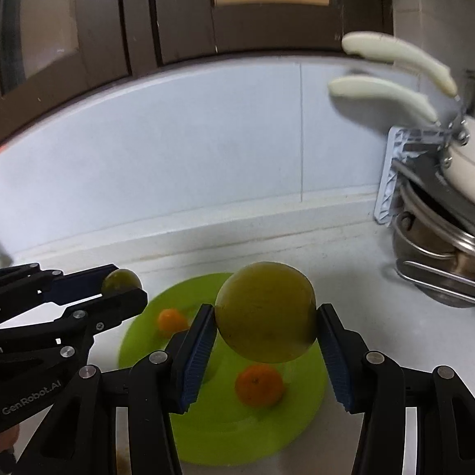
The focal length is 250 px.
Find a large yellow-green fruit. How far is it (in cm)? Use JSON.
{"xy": [266, 312], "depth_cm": 9.7}
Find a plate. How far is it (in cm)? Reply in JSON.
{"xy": [230, 422], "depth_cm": 18.6}
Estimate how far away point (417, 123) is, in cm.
30.7
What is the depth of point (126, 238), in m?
0.34
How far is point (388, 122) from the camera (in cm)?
30.6
